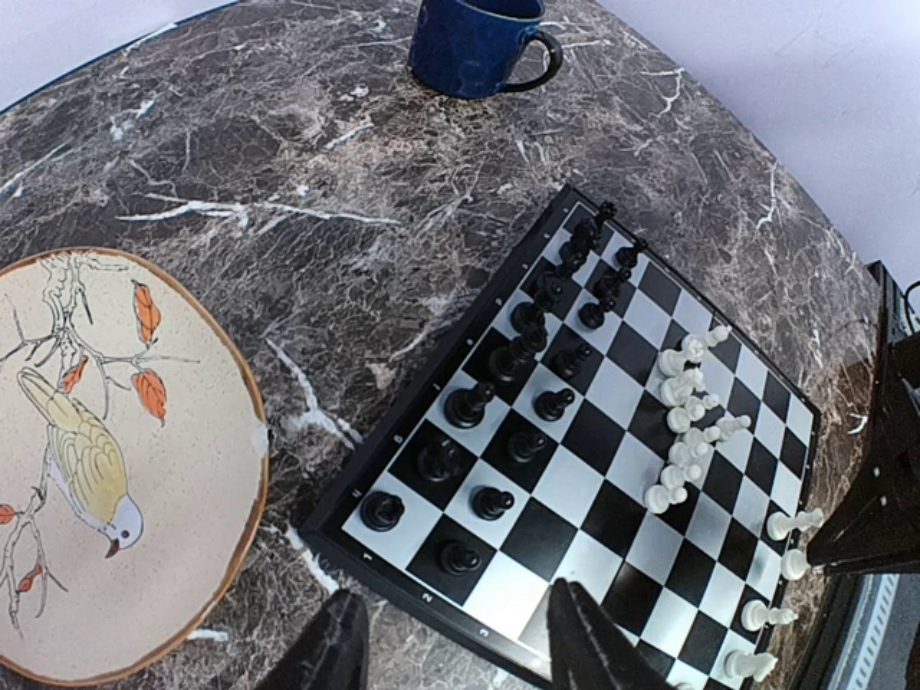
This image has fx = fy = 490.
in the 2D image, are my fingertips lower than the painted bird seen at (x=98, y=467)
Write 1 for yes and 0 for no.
1
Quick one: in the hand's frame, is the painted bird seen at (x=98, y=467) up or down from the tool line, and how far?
0.035 metres down
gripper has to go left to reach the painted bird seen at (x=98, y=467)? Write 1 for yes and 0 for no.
1
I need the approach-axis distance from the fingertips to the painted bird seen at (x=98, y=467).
approx. 0.078 metres
